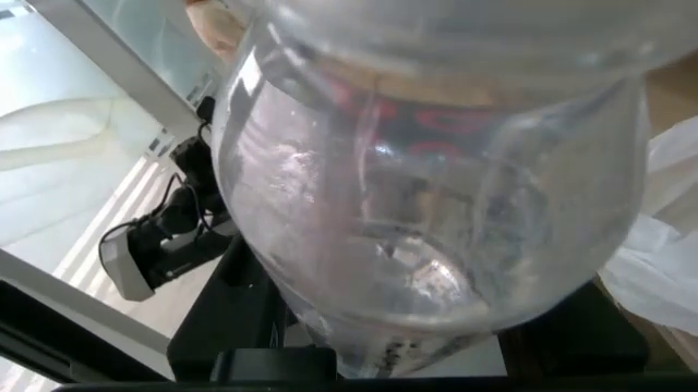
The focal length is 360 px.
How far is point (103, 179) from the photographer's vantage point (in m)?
1.20

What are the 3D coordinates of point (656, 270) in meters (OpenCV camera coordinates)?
(0.342, 0.086, 0.394)

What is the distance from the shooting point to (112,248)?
1.642 ft

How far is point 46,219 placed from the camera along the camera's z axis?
1.01m

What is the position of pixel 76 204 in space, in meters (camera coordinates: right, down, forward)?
(-0.856, 0.031, 1.099)

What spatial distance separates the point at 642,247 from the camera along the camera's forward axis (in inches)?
16.31

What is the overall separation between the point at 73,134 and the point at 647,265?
1511 millimetres

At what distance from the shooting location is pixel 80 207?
1102 mm

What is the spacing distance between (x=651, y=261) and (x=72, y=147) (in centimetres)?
148.4

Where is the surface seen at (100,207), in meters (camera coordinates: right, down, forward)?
(-0.821, 0.043, 1.158)

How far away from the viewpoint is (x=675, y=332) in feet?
1.31

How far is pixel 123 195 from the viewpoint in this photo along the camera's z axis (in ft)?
4.05

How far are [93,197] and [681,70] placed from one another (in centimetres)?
155.7

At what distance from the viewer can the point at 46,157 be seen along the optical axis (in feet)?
3.53

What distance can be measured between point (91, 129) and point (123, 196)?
26.6cm

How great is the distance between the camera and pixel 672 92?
0.64 meters

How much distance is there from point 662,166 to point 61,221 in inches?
54.95
